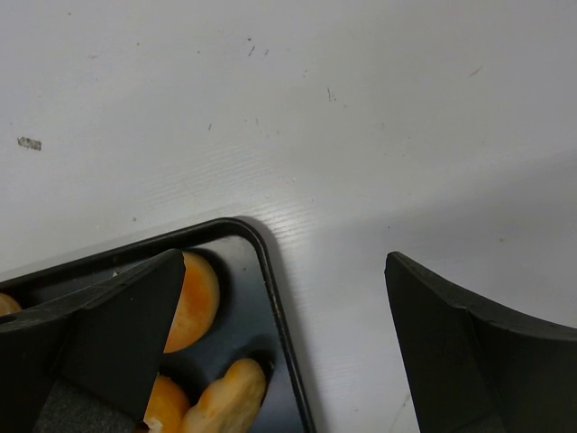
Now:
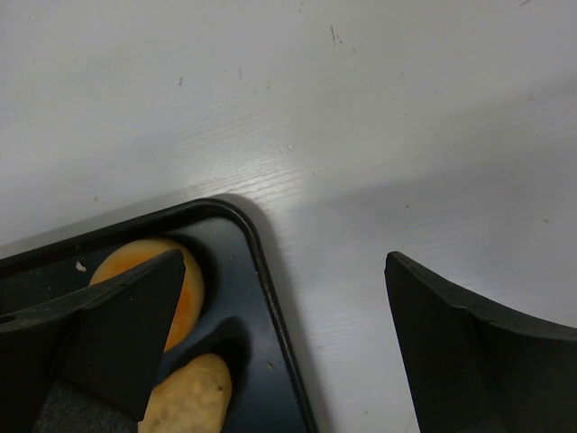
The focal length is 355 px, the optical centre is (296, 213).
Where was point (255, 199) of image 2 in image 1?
[265, 221]
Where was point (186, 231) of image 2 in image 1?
[207, 246]
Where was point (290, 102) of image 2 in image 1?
[295, 144]
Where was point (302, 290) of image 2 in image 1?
[302, 297]
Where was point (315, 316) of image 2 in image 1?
[313, 320]
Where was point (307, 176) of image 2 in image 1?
[308, 202]
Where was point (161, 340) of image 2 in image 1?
on the gripper
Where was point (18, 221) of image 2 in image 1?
[68, 237]
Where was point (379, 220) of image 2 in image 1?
[366, 239]
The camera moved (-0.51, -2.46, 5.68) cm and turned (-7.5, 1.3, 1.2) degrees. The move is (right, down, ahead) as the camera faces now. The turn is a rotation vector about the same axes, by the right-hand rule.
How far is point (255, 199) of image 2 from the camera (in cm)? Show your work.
In image 1: (265, 221)
Lens distortion: small
Without the rotation = (265, 221) rotated by (7.5, -1.3, -1.2) degrees = (256, 175)
Shift in y = 175 - 199 = -24 px
Pixels from centre = 175 - 213 = -38 px
Depth = (focal length × move down - pixels from centre × move ahead) / shift = (355 × (-2.46) - (-38) × 5.68) / (-24) = (-873.3 - (-215.84)) / (-24) = -657.46 / (-24) = 27.4 cm
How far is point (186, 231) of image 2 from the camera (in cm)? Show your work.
In image 1: (207, 246)
Lens distortion: small
Without the rotation = (207, 246) rotated by (7.5, -1.3, -1.2) degrees = (199, 201)
Shift in y = 201 - 231 = -30 px
Pixels from centre = 201 - 213 = -12 px
Depth = (focal length × move down - pixels from centre × move ahead) / shift = (355 × (-2.46) - (-12) × 5.68) / (-30) = (-873.3 - (-68.16)) / (-30) = -805.14 / (-30) = 26.8 cm
